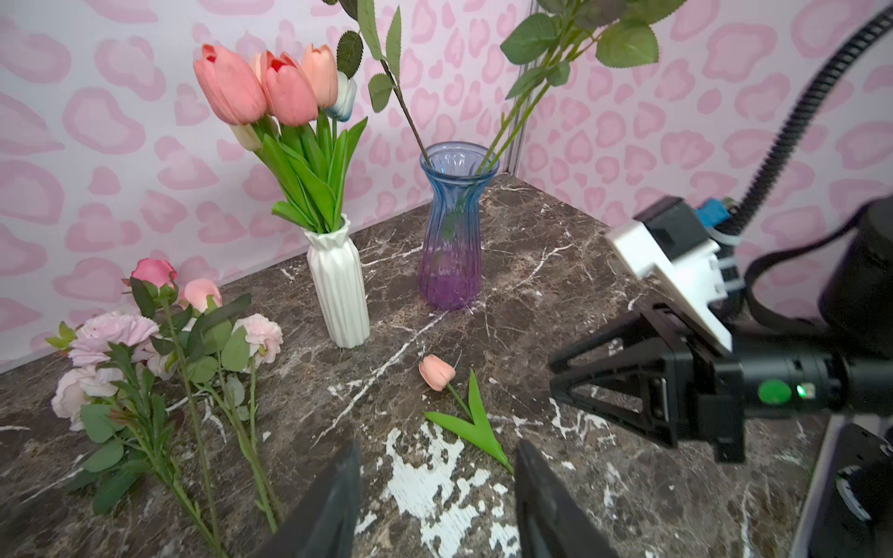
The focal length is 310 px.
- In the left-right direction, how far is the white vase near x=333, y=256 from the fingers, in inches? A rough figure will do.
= left by 5
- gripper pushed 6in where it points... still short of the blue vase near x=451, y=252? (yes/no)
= Yes.
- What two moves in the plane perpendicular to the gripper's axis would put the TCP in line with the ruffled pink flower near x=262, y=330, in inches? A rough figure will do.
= left by 9, then down by 6
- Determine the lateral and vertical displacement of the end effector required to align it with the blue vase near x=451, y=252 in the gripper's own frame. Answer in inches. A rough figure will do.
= right by 1, then down by 3
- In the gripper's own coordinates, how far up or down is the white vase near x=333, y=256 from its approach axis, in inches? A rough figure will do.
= down by 2
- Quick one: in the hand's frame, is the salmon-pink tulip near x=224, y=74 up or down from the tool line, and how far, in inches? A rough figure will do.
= up by 4
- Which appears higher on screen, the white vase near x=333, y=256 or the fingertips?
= The white vase near x=333, y=256.
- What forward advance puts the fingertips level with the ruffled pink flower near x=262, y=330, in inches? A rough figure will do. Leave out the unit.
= 11
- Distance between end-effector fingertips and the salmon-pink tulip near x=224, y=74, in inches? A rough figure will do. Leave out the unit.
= 10
